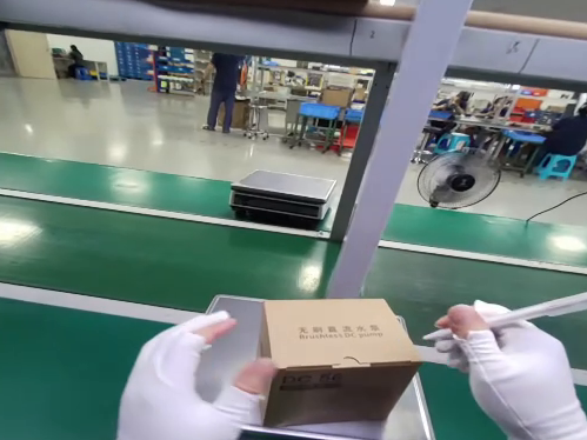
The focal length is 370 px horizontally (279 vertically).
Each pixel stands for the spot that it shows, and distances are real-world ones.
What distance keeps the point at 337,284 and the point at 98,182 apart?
6200mm

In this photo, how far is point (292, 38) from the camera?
380 millimetres

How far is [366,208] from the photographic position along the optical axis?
421mm

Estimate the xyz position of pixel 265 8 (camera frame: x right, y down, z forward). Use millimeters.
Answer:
(-25, -262, 368)

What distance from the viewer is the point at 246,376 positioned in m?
0.230

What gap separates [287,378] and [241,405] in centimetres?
5.9

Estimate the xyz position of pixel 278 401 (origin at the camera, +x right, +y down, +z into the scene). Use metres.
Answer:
(-0.012, 0.203, 0.296)

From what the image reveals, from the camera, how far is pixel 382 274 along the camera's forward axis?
0.863 m

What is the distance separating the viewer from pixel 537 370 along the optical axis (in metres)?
0.226

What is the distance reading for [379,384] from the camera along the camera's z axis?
0.294m

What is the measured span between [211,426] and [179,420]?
0.064 ft

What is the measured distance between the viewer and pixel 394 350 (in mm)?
293

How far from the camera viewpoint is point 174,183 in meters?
7.078

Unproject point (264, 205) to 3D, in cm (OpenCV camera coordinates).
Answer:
(-7.4, -4.7, 98.8)

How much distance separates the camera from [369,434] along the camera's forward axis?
32.3 cm
